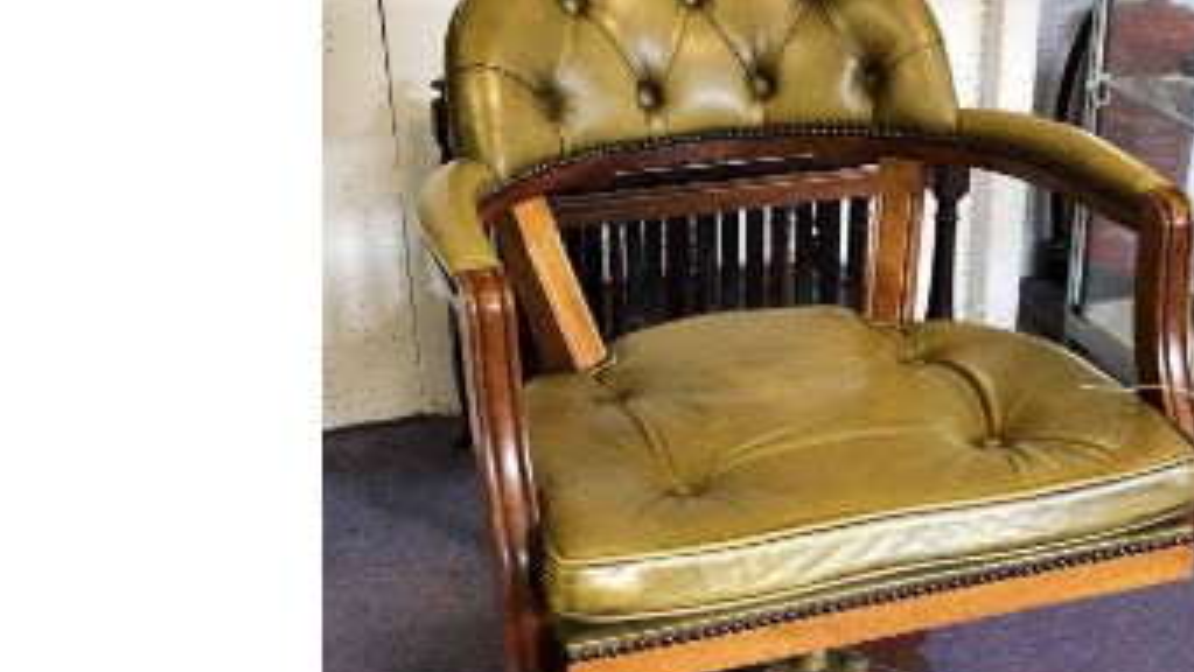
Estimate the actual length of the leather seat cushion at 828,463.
Roughly 0.49 metres at its longest.
